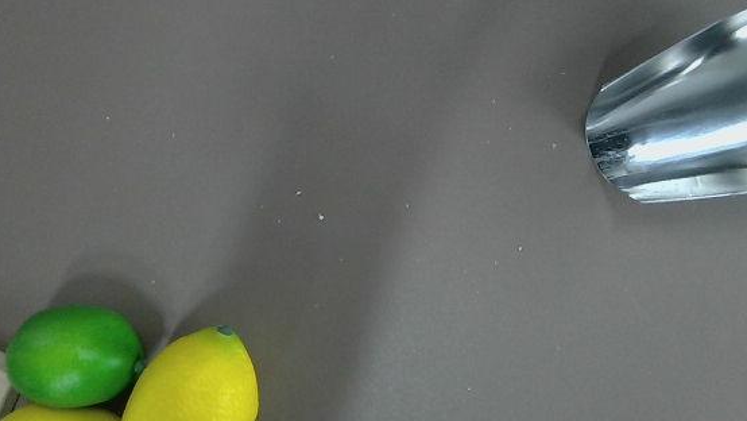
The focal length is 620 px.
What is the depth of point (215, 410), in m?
0.318
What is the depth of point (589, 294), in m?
0.360
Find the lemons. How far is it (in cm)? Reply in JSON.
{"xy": [182, 400], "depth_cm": 31.5}
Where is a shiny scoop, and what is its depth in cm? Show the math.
Position in the image: (727, 109)
Endpoints: (714, 23), (734, 194)
Span in the image = √((734 - 714)² + (194 - 23)²) = 172 px
Actual span ≈ 9.6 cm
Distance from the camera = focal length · actual span / span in the image = 620 · 9.6 / 172 = 34.6 cm
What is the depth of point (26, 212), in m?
0.373
